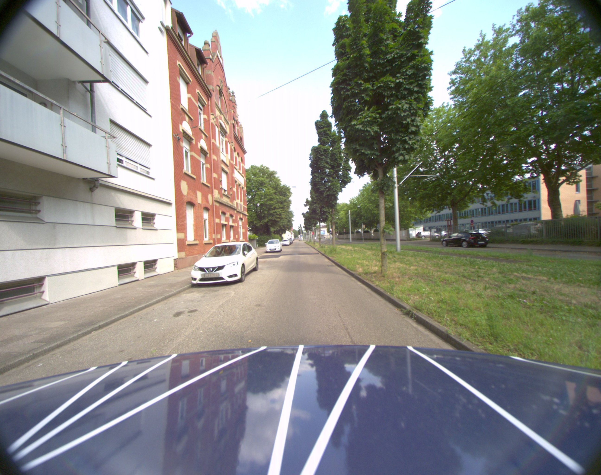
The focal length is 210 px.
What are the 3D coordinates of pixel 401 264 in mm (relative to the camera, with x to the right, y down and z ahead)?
(4898, 1226, 10397)

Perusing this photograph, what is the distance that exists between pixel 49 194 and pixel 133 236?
3.00 meters

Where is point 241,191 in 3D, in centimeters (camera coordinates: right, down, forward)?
(-700, -560, 2473)

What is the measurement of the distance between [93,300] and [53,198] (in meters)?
3.00

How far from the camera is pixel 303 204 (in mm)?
37520

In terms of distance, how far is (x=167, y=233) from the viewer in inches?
413

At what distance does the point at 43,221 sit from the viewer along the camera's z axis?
5395 millimetres

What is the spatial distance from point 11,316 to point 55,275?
46.1 inches

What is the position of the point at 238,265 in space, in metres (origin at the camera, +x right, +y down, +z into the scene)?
(-2.28, 0.93, 7.61)

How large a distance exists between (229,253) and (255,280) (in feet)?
8.31

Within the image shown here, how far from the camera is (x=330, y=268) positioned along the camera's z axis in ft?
37.3

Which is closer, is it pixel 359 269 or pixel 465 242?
pixel 359 269

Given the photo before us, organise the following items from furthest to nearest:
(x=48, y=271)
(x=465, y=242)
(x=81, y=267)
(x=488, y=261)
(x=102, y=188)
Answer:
(x=465, y=242)
(x=488, y=261)
(x=102, y=188)
(x=81, y=267)
(x=48, y=271)

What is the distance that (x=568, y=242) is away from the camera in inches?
600

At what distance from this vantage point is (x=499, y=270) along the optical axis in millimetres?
7907

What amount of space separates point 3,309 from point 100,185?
4013mm

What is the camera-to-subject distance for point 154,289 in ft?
24.6

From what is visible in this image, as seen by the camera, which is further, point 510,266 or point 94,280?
point 510,266

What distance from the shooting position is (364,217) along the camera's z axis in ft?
170

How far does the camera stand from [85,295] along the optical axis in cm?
634

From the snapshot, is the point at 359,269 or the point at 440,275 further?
the point at 359,269

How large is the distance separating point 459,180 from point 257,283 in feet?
78.7

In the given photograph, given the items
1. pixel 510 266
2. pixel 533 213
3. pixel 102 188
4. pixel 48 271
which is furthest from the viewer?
pixel 533 213
